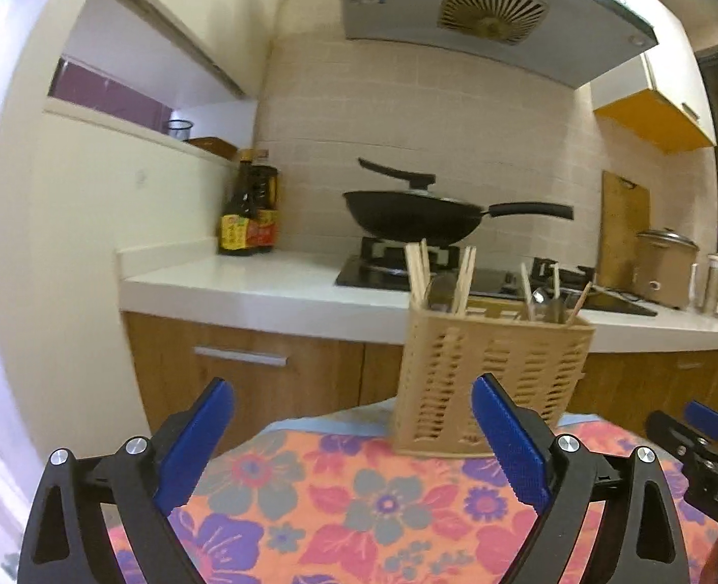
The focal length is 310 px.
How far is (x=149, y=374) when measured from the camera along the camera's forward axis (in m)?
0.445

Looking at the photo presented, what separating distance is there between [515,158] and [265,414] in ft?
3.416

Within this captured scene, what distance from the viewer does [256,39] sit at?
712 mm

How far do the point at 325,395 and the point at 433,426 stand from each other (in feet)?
0.697

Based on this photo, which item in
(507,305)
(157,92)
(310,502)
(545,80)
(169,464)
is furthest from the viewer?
(545,80)

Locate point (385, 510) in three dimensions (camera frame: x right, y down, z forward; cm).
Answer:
(2.2, 17.3, 20.3)

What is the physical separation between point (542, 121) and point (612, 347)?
34.44 inches

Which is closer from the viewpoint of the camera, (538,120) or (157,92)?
(157,92)

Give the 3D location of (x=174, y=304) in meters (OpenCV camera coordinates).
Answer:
(-0.271, 0.017, 0.402)

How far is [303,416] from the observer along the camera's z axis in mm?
447

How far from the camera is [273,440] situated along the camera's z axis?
0.272m

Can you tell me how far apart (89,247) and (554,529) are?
20.69 inches

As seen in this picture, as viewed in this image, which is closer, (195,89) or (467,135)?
(195,89)

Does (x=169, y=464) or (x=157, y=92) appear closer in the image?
(x=169, y=464)

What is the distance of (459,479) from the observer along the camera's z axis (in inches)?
9.44

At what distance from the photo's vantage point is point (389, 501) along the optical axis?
21.4cm

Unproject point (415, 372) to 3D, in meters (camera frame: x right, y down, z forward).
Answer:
(0.048, 0.067, 0.254)

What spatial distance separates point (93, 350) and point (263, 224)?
551 mm

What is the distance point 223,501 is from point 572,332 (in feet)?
1.085

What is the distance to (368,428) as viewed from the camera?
0.308m

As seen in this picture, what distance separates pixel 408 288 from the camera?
48.6 cm

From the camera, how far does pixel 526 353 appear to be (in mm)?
240

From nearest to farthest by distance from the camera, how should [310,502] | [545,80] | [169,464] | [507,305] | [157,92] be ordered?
[169,464] < [310,502] < [507,305] < [157,92] < [545,80]
